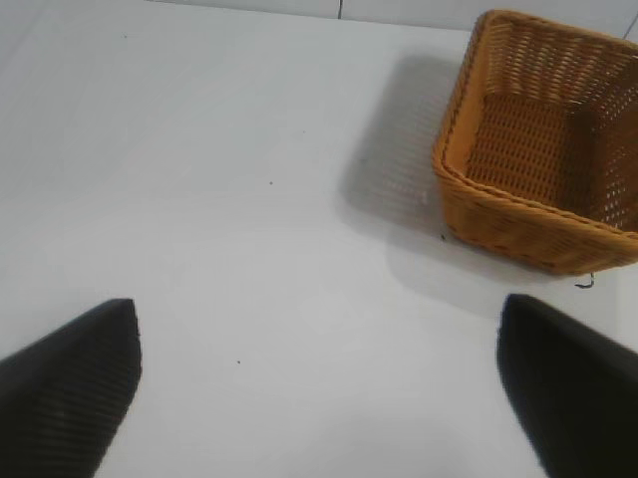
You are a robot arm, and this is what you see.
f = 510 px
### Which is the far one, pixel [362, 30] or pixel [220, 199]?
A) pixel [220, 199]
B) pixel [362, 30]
B

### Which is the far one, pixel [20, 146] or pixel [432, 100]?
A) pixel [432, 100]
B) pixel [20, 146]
A

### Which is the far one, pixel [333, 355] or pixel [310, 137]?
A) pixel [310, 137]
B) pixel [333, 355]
A

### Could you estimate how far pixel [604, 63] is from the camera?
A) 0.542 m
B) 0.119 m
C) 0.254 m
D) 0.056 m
A

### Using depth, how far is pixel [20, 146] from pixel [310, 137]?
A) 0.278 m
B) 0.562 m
A

